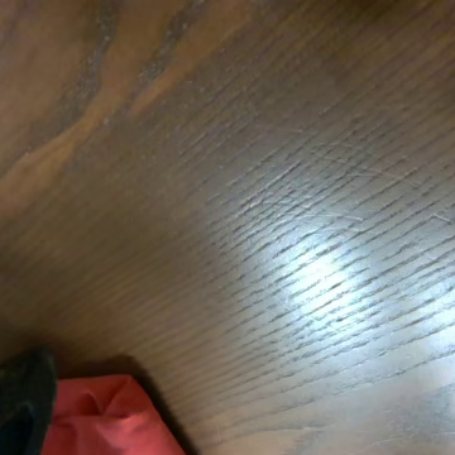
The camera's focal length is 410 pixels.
[request] how far is the red cloth @ (108, 422) in front of gripper along the direction its pointing
Give it in inches.
[reply] 3.1 inches.
[request] By how much, and which way, is the red cloth @ (108, 422) off to the side of the gripper (inches)?
[reply] 3.0 inches left.
